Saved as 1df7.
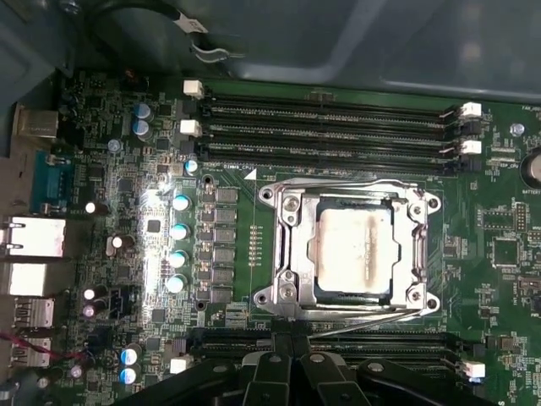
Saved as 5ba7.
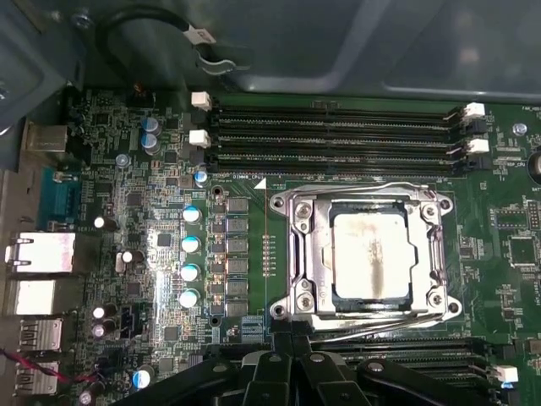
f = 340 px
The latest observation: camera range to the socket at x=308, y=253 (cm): 17.4
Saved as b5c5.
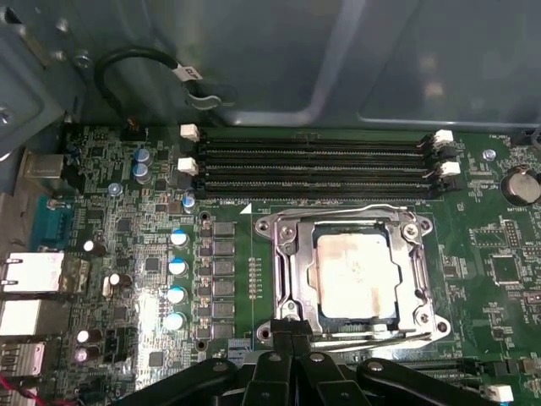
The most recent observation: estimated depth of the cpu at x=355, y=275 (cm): 17.7
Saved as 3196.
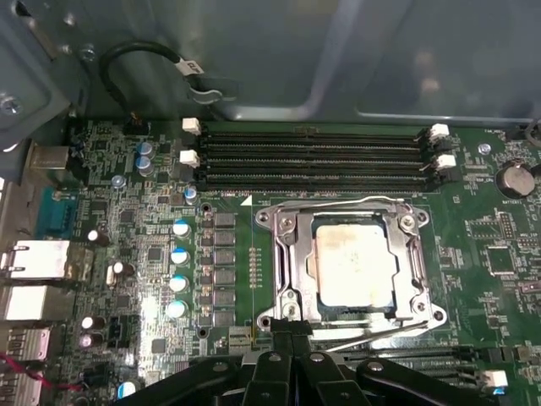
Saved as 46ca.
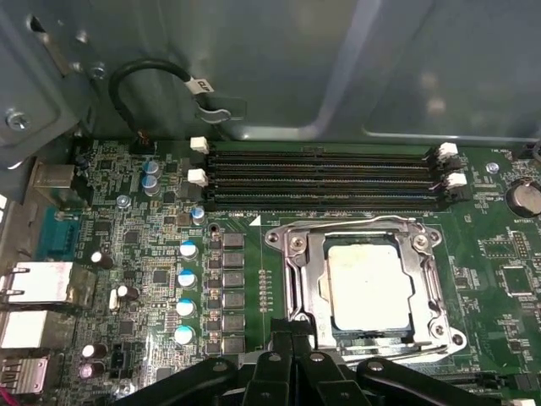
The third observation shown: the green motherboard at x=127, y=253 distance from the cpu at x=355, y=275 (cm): 12.2
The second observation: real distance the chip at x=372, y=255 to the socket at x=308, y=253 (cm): 3.3
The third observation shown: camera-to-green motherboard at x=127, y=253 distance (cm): 17.8
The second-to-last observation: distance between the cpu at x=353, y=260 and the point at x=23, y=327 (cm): 16.3
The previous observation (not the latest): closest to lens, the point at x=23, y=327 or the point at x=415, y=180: point at x=23, y=327
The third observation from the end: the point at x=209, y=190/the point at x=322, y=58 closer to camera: point at x=322, y=58
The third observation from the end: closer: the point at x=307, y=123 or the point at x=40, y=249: point at x=40, y=249
